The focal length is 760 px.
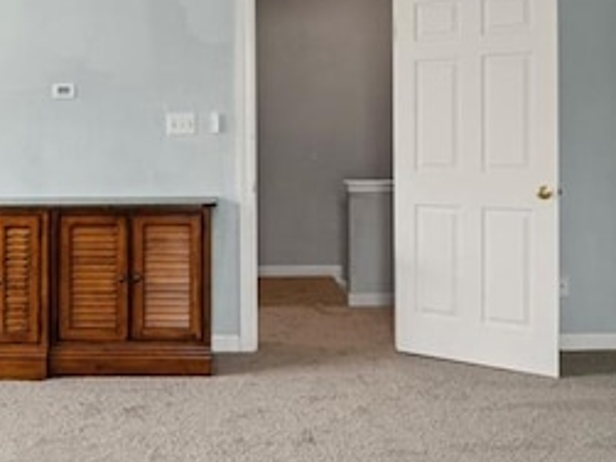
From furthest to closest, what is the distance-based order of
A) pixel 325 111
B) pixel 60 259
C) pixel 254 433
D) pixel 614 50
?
pixel 325 111, pixel 614 50, pixel 60 259, pixel 254 433

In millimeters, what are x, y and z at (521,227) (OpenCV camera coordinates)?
(1067, -36, 4050)

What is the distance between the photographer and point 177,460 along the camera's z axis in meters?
2.85

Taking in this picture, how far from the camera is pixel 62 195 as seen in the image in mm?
4202

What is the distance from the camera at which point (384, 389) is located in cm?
375

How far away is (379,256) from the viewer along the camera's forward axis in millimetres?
5778

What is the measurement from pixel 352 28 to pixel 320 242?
198 centimetres

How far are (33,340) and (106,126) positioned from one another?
1.26 m

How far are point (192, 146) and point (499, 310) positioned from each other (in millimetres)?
1862

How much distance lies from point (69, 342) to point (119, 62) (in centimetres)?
157

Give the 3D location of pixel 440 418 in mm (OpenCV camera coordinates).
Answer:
(535, 773, 3377)

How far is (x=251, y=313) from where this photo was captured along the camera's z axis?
14.3ft

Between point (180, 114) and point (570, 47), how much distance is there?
2.23m

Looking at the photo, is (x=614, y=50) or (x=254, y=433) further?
(x=614, y=50)

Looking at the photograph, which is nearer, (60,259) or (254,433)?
(254,433)

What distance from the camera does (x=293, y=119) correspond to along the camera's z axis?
6.92 metres

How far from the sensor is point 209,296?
151 inches

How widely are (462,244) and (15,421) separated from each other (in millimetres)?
2401

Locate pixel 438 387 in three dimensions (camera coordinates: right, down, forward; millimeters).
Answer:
(597, 726, 3817)

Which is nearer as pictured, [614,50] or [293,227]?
[614,50]

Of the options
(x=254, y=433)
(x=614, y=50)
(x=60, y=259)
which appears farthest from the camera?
(x=614, y=50)

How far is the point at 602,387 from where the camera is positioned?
12.7 feet

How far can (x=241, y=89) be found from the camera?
4.24 meters
